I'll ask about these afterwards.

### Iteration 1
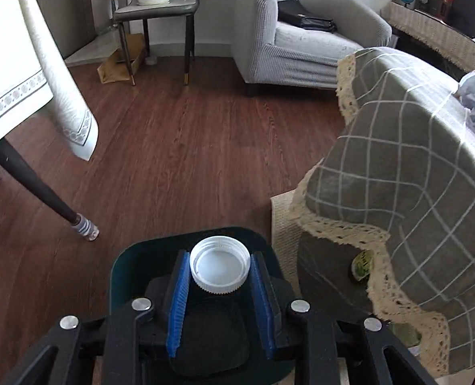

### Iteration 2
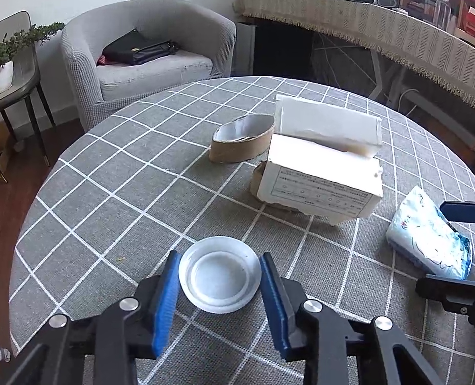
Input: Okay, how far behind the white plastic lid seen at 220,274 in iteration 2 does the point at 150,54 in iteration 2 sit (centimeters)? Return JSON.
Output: {"value_cm": 79.4}
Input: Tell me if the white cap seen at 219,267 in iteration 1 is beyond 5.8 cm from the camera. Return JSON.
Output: {"value": true}
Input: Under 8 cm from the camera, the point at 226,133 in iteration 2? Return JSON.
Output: {"value": false}
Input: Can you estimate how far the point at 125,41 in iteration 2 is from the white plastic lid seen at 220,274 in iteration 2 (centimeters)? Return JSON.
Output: {"value_cm": 128.2}
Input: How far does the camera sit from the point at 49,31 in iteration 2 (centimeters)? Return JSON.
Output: {"value_cm": 74.0}
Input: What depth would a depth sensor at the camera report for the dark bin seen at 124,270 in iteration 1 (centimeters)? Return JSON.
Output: {"value_cm": 30.6}
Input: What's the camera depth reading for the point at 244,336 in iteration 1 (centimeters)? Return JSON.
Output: {"value_cm": 48.2}
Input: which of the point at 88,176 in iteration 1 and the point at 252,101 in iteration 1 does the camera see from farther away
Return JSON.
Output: {"value": "point at 252,101 in iteration 1"}
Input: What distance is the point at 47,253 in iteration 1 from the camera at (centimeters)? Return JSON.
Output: {"value_cm": 53.7}
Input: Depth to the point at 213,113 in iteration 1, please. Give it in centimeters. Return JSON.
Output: {"value_cm": 100.9}
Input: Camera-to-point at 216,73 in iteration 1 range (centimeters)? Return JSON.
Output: {"value_cm": 129.1}
